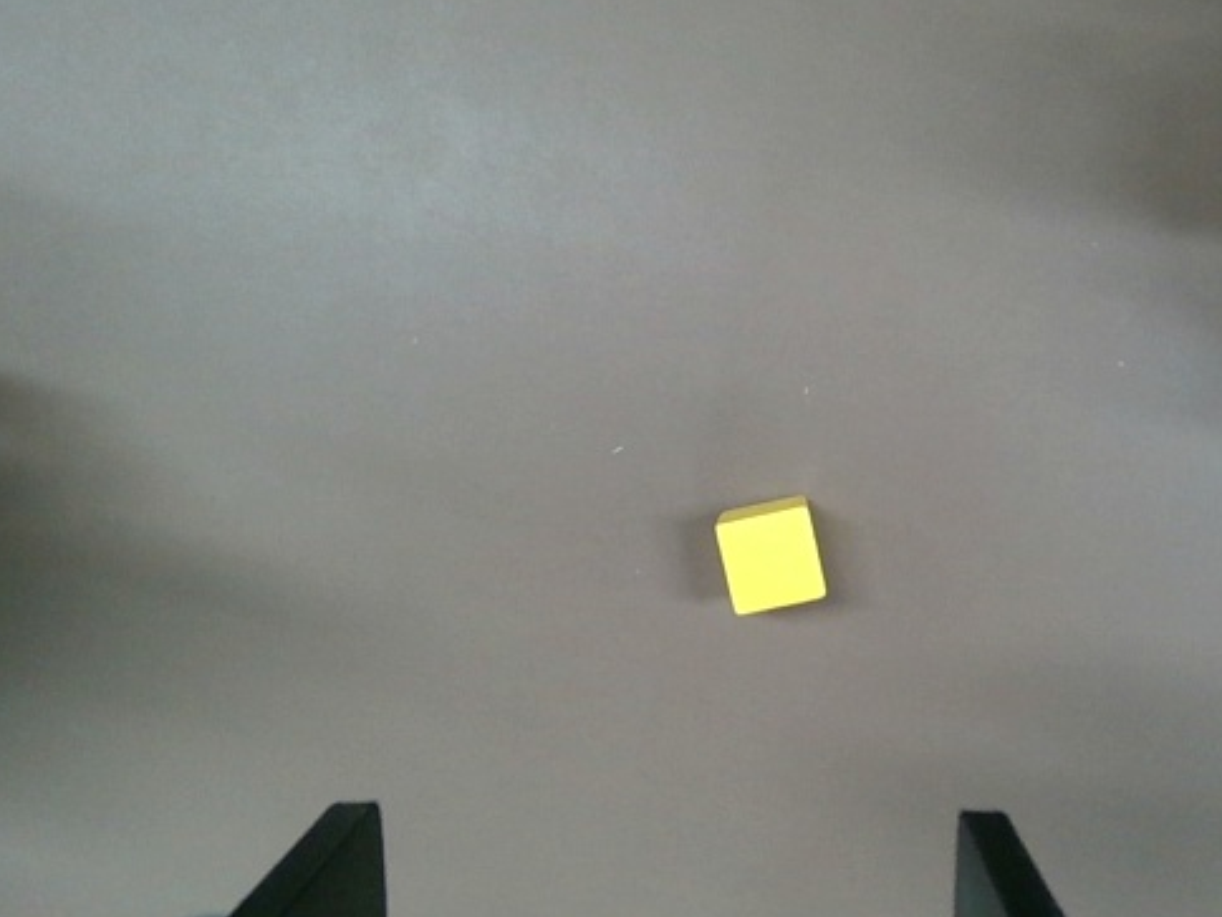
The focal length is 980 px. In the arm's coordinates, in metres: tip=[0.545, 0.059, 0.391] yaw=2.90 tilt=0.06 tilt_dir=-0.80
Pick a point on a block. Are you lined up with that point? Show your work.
Block: at (771, 559)
Going straight down, the gripper lands at: (752, 537)
Offset right in the picture: about 0.010 m
Offset up in the picture: about -0.011 m
Picture right, in the arm's axes = (cos(yaw), sin(yaw)) = (cos(2.90), sin(2.90)) = (-0.971, 0.239)
Picture up, in the arm's axes = (-sin(yaw), cos(yaw)) = (-0.239, -0.971)
Move = offset right * picture right + offset up * picture up = 0.010 * (-0.971, 0.239) + (-0.011) * (-0.239, -0.971) = (-0.007, 0.013) m
New position = tip + move = (0.545, 0.059) + (-0.007, 0.013) = (0.538, 0.072) m
Length of the move = sqrt((-0.007)^2 + 0.013^2) = 0.015 m
Lined up (within 0.02 m)? 0.015 < 0.02, so yes
